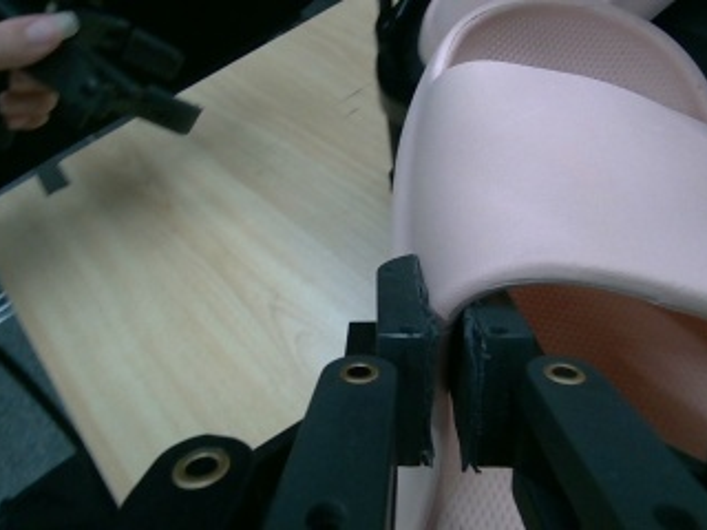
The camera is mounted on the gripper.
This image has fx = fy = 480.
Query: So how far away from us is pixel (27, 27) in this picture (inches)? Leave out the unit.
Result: 11
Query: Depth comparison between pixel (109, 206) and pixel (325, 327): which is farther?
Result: pixel (109, 206)
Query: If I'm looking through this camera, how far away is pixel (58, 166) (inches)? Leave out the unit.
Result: 18
